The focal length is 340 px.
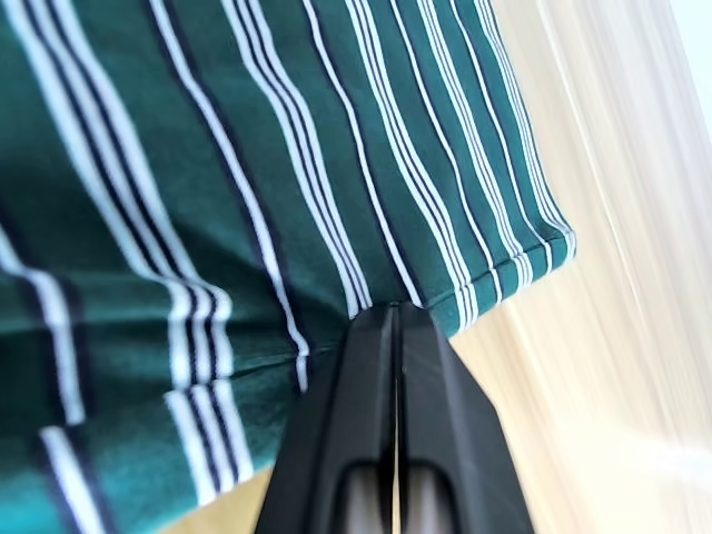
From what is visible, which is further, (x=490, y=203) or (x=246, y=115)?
(x=490, y=203)

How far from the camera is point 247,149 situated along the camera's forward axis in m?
0.09

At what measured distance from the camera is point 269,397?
3.22 inches

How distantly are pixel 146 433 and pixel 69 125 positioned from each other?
6.9 cm

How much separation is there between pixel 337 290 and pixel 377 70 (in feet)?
0.26

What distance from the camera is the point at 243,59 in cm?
9.0

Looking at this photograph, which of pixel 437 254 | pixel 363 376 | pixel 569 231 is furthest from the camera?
pixel 569 231

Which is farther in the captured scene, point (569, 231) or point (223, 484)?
point (569, 231)

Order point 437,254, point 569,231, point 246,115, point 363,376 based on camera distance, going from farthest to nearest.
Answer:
point 569,231, point 437,254, point 246,115, point 363,376

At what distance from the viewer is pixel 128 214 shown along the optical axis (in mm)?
78

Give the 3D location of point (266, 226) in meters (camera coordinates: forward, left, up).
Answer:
(0.088, 0.025, 0.016)

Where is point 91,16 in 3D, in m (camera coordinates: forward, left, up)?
(0.073, 0.060, 0.060)

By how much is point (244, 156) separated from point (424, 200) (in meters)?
0.06

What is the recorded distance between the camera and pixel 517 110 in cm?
15.6

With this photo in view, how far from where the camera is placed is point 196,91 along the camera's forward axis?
0.08 metres

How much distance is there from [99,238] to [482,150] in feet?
0.44

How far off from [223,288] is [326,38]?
0.08 m

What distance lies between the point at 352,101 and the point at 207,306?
3.02 inches

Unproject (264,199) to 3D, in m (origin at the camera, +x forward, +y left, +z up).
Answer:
(0.088, 0.026, 0.023)

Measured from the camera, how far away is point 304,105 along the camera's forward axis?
0.319 ft

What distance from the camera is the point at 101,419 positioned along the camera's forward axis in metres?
0.07

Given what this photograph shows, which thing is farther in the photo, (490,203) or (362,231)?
(490,203)

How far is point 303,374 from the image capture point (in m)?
0.09
